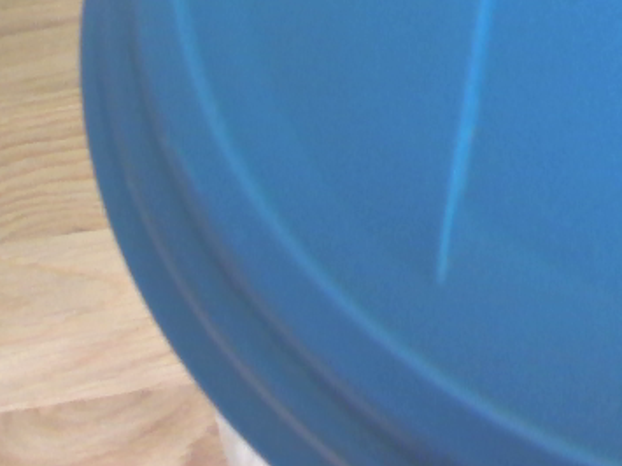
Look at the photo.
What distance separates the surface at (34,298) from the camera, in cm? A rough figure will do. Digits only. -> 31
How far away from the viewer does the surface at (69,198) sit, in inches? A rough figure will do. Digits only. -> 13
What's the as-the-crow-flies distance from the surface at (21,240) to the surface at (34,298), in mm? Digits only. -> 19
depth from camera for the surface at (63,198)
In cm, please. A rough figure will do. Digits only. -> 32
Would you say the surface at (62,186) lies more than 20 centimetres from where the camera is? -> yes
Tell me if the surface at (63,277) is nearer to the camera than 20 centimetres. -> no
